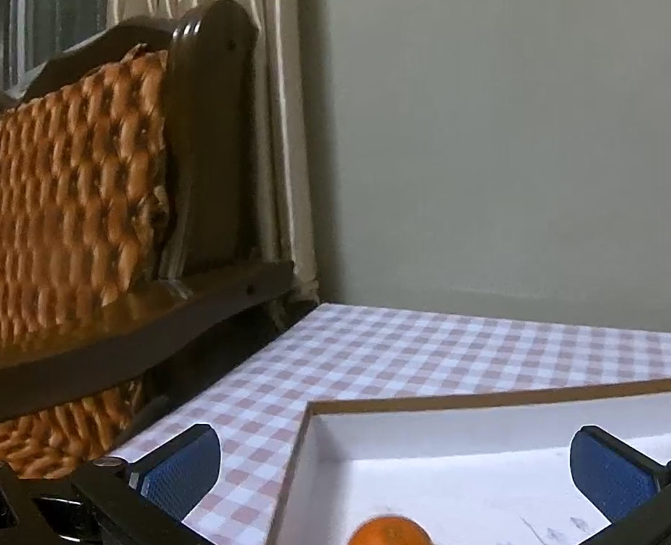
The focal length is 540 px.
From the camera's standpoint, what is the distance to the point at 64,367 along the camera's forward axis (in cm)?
38.0

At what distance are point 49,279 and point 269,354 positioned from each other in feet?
1.18

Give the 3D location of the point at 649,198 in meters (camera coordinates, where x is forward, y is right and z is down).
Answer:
(0.509, 0.338, -0.086)

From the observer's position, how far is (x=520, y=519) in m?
0.26

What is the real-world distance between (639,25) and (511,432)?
455 mm

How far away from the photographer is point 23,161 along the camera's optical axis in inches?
29.25

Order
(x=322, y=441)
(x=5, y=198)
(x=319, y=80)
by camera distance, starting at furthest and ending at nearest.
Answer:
(x=5, y=198) → (x=319, y=80) → (x=322, y=441)

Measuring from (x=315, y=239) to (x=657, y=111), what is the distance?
0.47m

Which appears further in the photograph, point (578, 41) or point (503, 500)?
point (578, 41)

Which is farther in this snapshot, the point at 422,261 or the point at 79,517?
the point at 422,261

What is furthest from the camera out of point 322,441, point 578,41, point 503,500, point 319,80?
point 319,80

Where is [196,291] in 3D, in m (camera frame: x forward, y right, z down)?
(0.538, -0.143, 0.018)

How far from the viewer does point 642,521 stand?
0.221 feet

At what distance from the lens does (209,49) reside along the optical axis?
1.901 ft

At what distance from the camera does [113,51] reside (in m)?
0.69

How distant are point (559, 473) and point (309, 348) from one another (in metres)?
0.30

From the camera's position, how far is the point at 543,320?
0.60 metres

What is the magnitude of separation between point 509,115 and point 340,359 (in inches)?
12.99

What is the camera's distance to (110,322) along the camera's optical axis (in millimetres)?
459

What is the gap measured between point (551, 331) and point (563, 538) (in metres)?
0.32

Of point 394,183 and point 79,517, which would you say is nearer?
point 79,517

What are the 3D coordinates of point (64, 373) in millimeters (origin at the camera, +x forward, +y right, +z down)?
(379, -215, 76)

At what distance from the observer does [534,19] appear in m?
0.53
